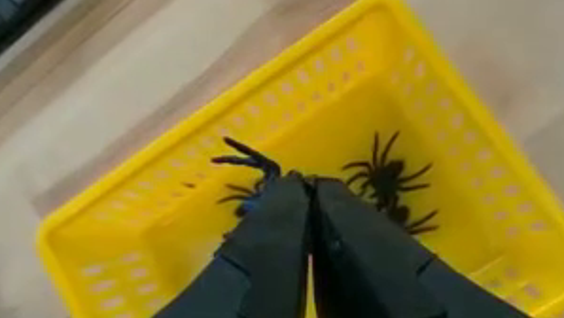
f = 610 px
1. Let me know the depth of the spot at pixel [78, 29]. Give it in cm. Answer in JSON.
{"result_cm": 28.3}
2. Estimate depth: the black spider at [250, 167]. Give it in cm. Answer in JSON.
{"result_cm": 25.8}
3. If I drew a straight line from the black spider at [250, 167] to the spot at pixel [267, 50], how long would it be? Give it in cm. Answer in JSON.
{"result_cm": 5.2}
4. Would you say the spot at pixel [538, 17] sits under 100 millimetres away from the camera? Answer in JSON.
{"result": false}
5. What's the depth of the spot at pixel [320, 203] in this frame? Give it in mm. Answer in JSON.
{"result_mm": 93}
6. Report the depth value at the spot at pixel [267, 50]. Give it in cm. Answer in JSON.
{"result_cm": 26.6}
